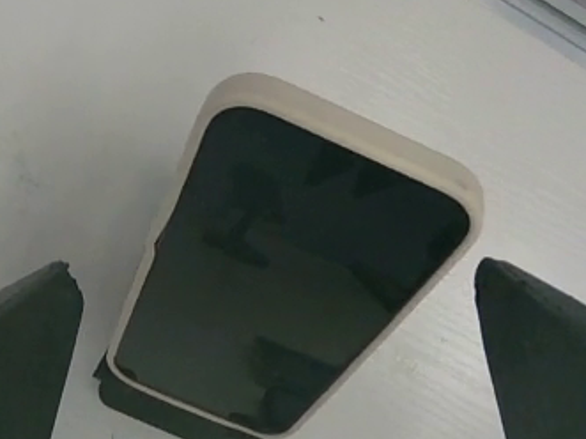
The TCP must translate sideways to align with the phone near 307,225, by 0.008 m to the right.
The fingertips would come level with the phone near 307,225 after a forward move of 0.028 m.
